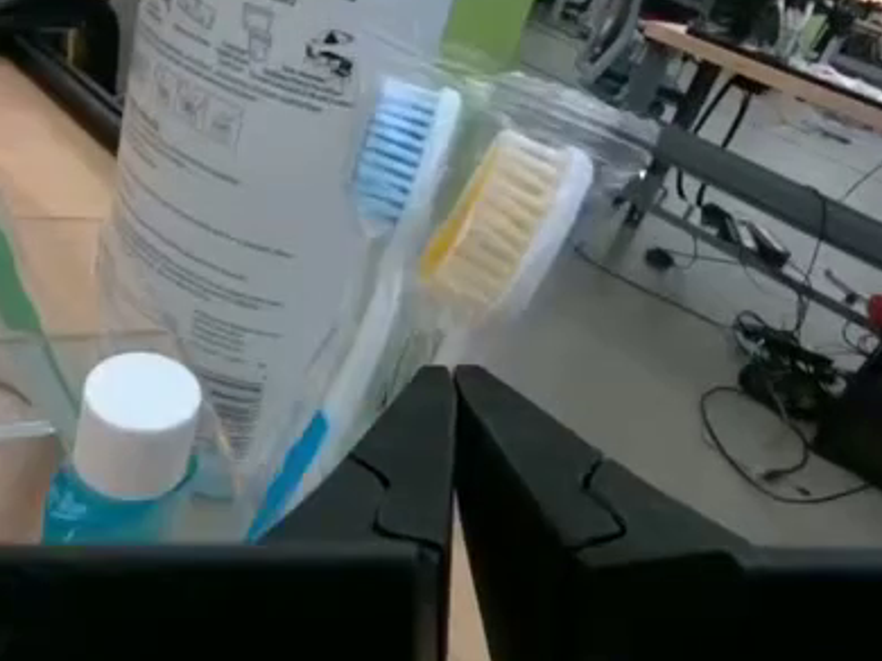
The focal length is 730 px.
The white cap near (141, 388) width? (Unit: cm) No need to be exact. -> Approximately 2 centimeters.
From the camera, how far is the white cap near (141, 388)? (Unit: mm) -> The camera is 141 millimeters from the white cap near (141, 388).
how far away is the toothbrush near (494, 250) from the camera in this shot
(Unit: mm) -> Estimated at 120 millimeters.
